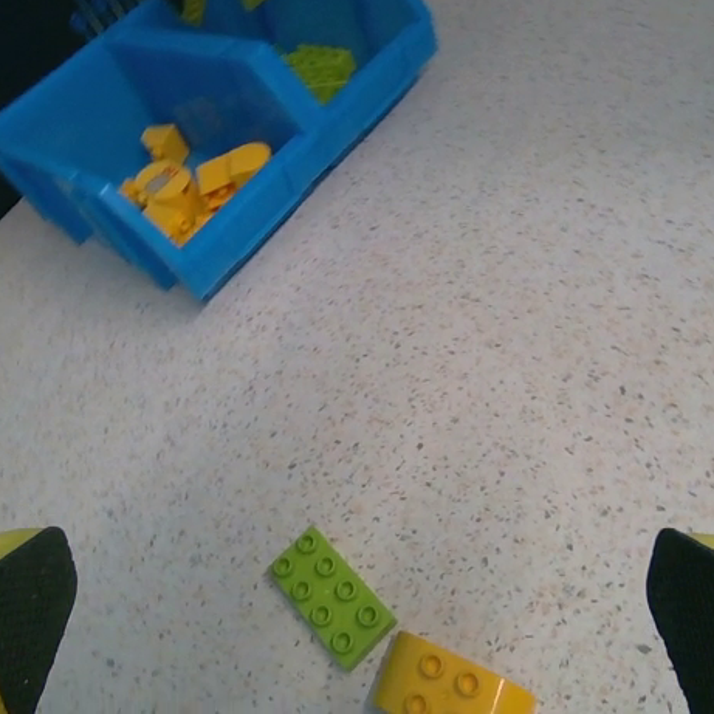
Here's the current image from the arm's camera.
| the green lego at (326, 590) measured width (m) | 0.031 |
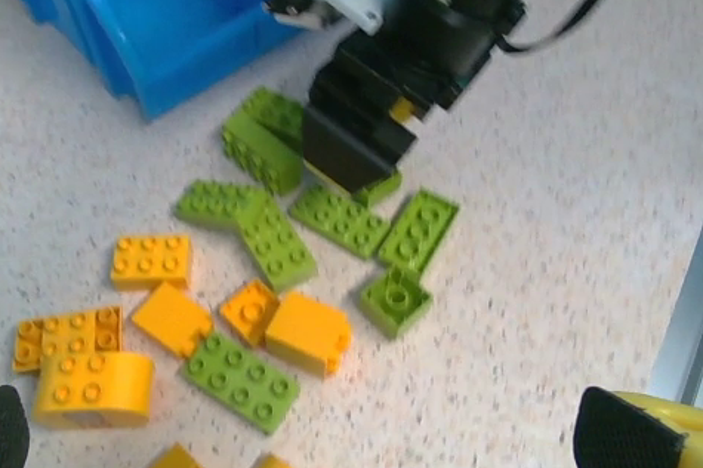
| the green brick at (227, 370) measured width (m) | 0.033 |
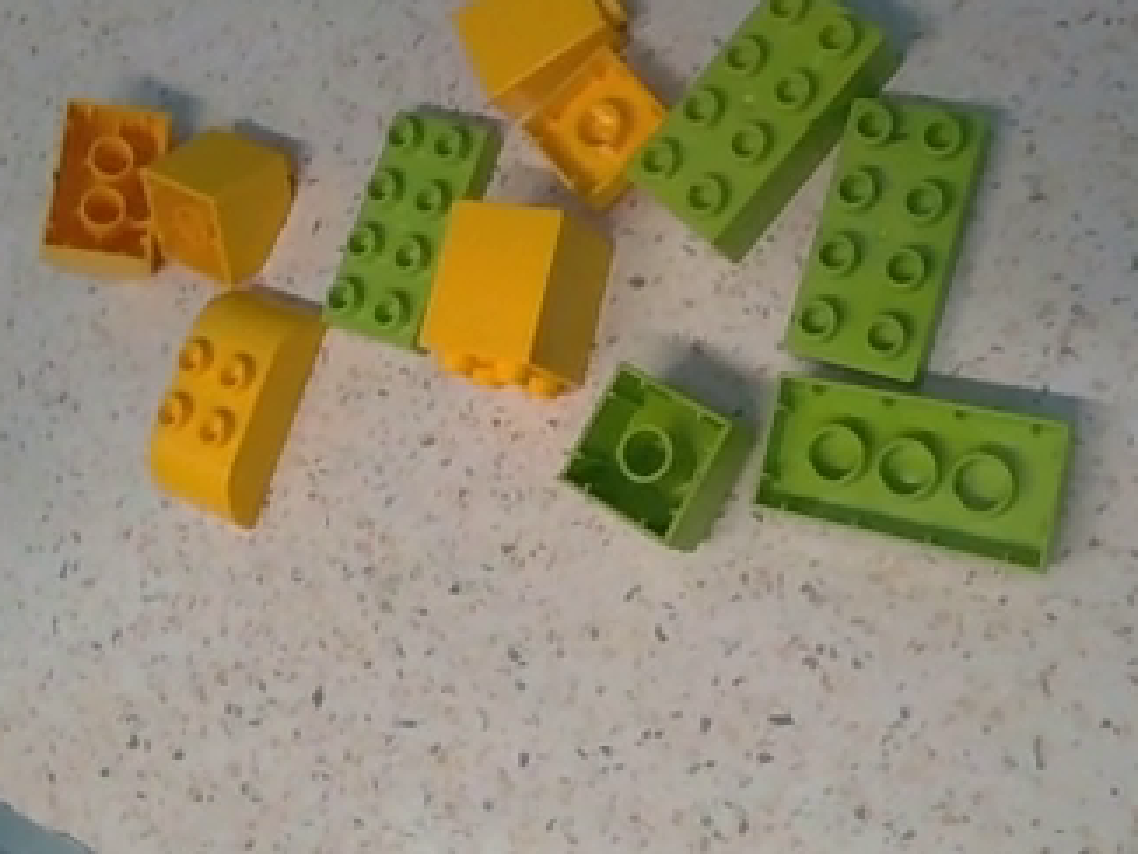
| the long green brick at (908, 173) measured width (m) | 0.032 |
